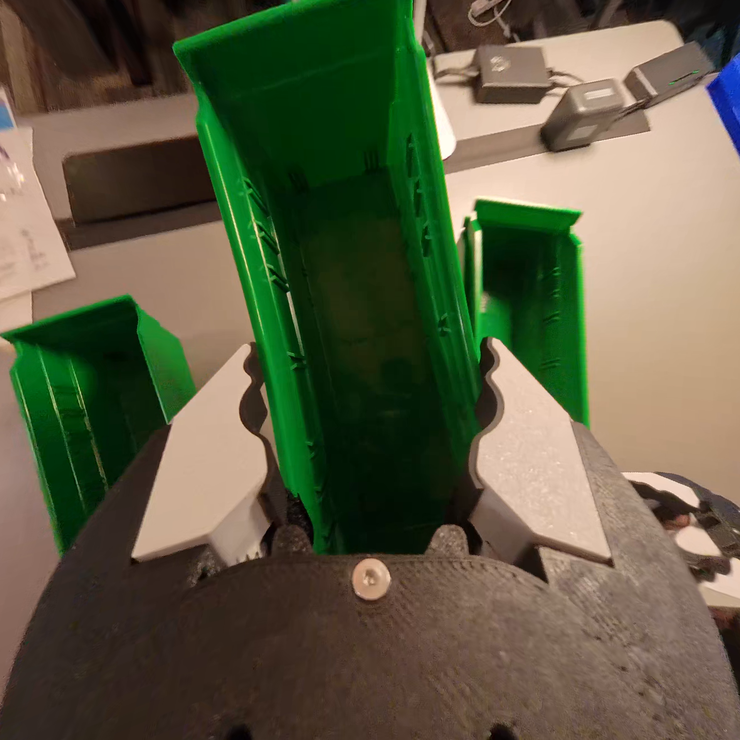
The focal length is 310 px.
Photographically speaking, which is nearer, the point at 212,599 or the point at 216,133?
the point at 212,599

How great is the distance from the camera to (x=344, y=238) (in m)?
0.224

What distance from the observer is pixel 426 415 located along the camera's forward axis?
0.221 metres

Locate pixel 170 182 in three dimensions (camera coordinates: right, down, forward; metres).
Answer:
(-0.255, -0.240, 0.398)

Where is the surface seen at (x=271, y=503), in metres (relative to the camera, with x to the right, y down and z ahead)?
(-0.023, 0.031, 0.072)

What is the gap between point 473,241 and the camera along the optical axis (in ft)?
0.934

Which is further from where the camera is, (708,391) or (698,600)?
(708,391)

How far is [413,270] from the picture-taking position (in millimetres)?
208

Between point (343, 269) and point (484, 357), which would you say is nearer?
point (484, 357)

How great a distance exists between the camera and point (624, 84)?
485 mm

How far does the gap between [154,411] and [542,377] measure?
0.425 meters

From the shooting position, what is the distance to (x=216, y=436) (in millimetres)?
82

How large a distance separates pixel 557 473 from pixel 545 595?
0.030 metres

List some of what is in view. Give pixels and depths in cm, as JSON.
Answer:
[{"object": "table", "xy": [640, 280], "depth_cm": 43.5}, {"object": "green bin", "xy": [360, 280], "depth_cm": 22.3}]

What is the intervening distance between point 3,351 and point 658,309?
0.818m

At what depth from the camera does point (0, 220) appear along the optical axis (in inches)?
14.50

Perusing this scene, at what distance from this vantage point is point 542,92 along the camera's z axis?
0.448m

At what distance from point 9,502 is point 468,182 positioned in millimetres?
666
